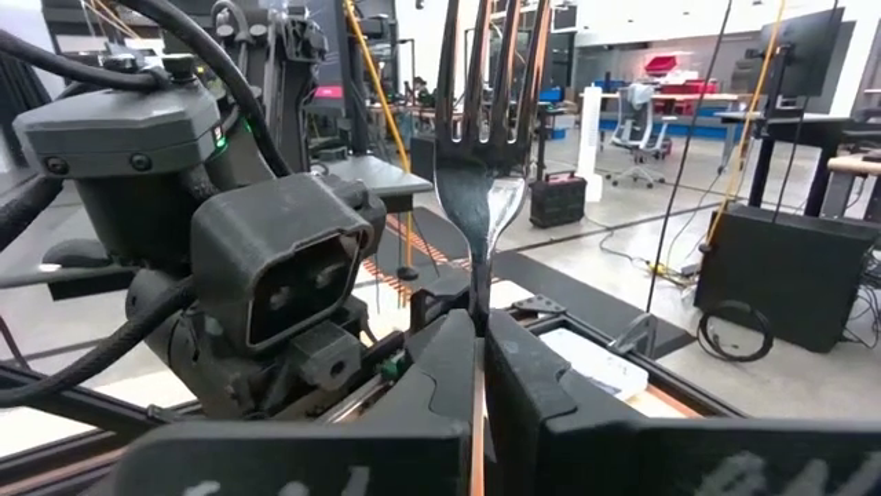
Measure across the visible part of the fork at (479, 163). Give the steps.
True span ≈ 2.1 cm
Opposite edges: (435, 157), (528, 170)
Span in pixels = √((528 − 435)² + (170 − 157)²) = 94 px
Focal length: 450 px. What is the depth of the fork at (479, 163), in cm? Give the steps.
Depth = focal length × true span / span in pixels = 450 × 2.1 / 94 = 10.1 cm
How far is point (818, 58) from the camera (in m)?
2.270
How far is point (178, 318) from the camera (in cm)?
17.4
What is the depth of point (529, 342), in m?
0.086
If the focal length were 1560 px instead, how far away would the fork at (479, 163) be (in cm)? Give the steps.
Depth = focal length × true span / span in pixels = 1560 × 2.1 / 94 = 34.9 cm
